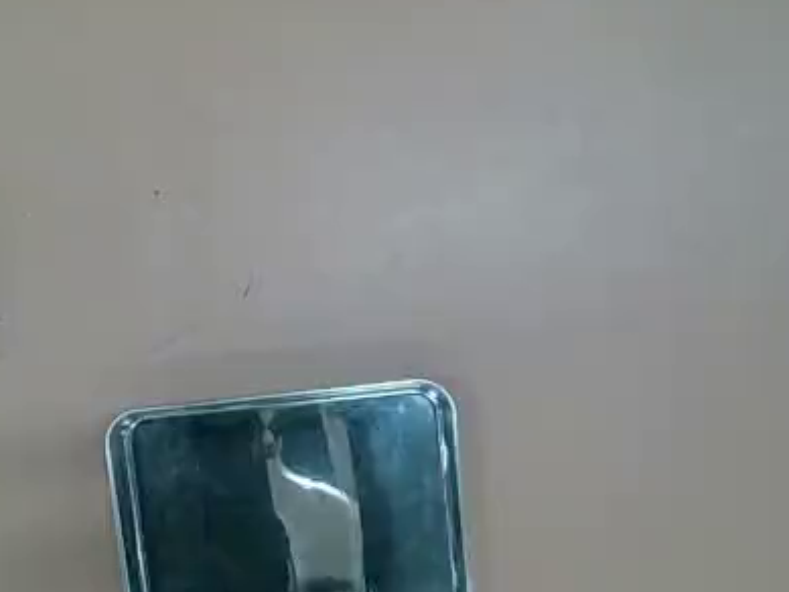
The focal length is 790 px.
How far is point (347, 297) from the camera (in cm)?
59.9
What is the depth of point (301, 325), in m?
0.60
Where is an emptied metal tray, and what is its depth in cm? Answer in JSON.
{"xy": [289, 522], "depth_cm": 60.7}
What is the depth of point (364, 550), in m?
0.61
